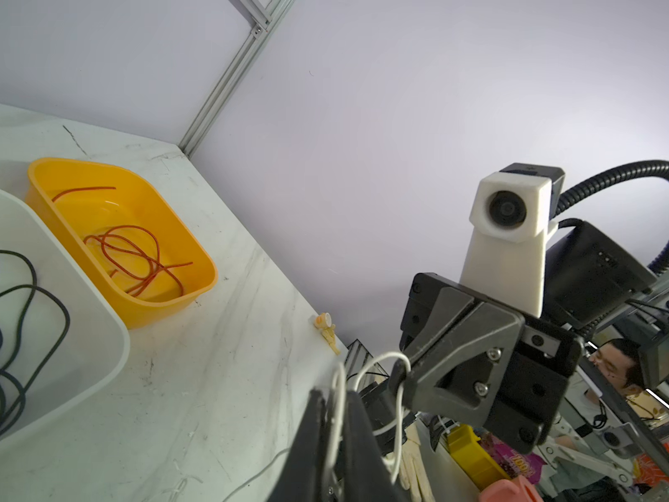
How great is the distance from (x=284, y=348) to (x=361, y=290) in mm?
285

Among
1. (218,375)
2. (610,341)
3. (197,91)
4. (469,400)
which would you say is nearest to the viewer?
(469,400)

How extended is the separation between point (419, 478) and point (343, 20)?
3.182 ft

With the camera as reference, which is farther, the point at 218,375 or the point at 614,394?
the point at 614,394

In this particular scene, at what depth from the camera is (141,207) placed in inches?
19.13

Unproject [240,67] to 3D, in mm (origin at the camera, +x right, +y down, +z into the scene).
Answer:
(-250, -458, 750)

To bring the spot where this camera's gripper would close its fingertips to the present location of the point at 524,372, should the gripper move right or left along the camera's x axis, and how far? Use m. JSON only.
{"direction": "right", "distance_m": 0.113}

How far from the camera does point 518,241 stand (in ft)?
0.516

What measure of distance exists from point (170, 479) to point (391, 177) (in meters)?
0.647

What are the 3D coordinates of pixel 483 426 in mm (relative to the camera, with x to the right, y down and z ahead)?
(89, 97, 168)

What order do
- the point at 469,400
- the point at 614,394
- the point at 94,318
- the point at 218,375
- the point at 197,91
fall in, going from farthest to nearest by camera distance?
the point at 197,91
the point at 614,394
the point at 218,375
the point at 94,318
the point at 469,400

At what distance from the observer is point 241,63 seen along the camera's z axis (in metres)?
0.745

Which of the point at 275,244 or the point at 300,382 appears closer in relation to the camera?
the point at 300,382

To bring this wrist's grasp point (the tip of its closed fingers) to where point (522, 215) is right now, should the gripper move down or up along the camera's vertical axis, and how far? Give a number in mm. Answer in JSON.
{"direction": "up", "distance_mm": 68}

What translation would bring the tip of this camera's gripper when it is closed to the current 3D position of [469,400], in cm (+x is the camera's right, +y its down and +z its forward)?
(7.7, 3.1, 6.8)

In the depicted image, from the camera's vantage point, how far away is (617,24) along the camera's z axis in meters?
0.536

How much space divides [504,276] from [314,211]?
631 mm

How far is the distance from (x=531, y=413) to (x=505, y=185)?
0.403 feet

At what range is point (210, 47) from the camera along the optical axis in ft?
2.198

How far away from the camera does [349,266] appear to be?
772mm

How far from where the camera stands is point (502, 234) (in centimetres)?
16.2

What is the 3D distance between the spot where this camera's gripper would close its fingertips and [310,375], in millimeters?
505

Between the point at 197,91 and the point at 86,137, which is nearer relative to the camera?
the point at 86,137

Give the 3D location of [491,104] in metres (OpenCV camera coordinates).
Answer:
(0.350, -0.304, 0.618)

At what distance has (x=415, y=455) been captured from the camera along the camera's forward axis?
606 millimetres

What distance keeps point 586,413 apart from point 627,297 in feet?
2.314

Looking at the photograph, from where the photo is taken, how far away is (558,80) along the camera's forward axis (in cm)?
57.7
